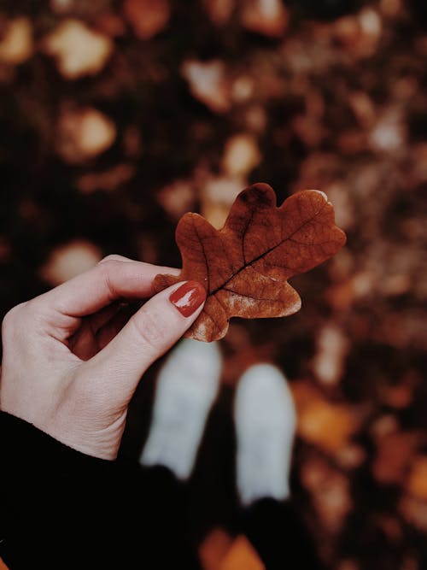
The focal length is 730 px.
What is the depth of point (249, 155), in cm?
102.7
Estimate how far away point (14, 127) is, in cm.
99.9
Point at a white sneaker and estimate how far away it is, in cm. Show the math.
Location: (183, 405)
Edge pixels: (167, 467), (200, 342)
Apparent size = sqrt((200 - 167)^2 + (467 - 342)^2) = 129 px
True size ≈ 19.0 cm
Depth = focal length * true size / apparent size = 730 * 19.0 / 129 = 107.5 cm
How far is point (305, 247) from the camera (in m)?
0.678
